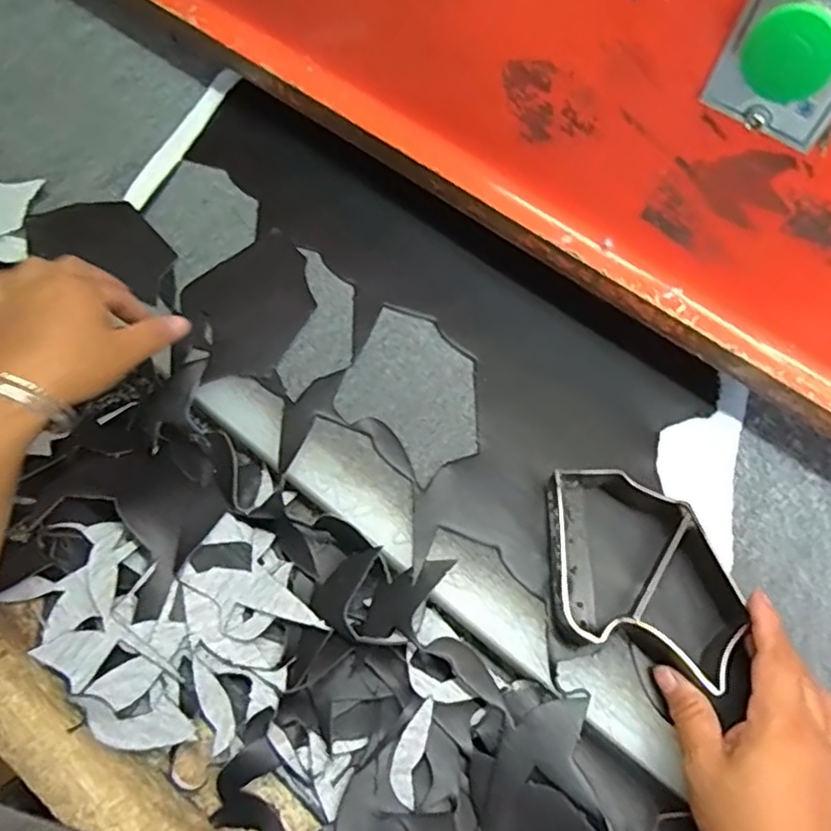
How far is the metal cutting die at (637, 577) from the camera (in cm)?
41.4
